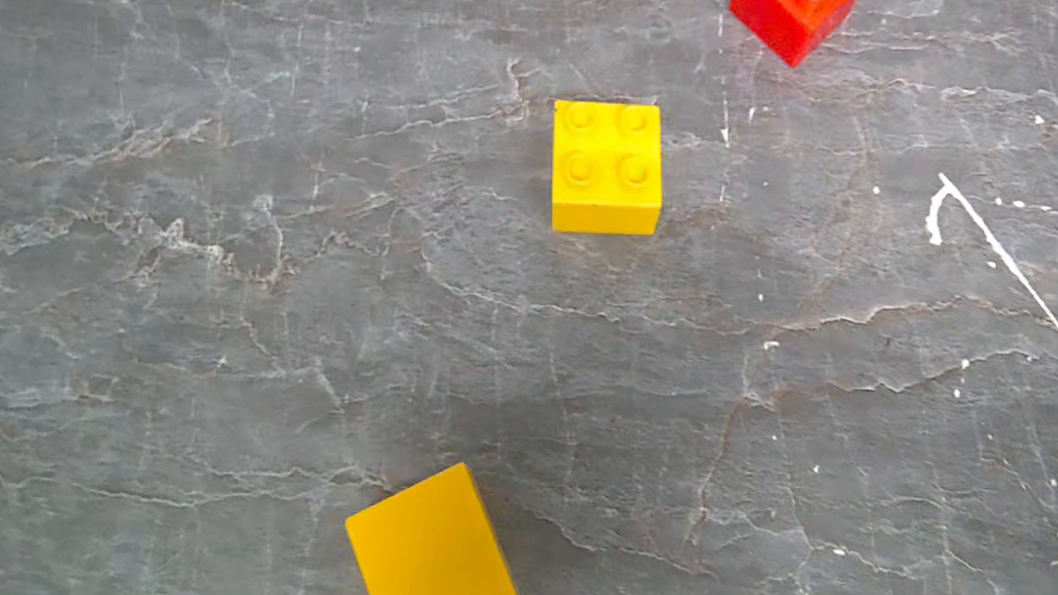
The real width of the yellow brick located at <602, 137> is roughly 31 mm.
